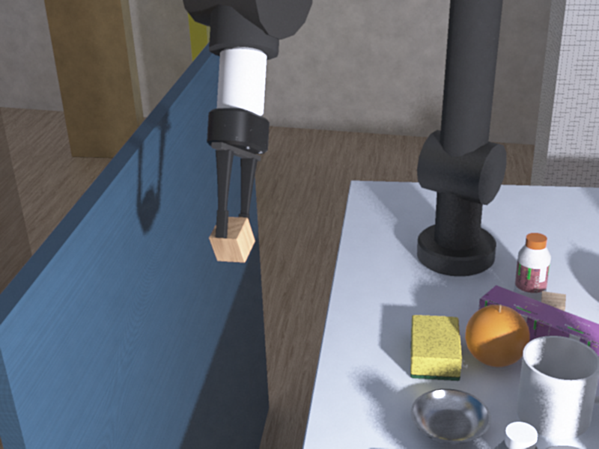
[request] Of the sponge @ (435, 348) and the block @ (233, 241), which one is farther from the camera?
A. the block
B. the sponge
[reply] B
[request] Of the bowl @ (451, 416) and the bottle @ (532, 266), which one is farther from the camera?
A. the bowl
B. the bottle
[reply] B
[request] Of the spot at (546, 431) and the spot at (469, 295), which one is farther from the camera?
A. the spot at (546, 431)
B. the spot at (469, 295)
[reply] B
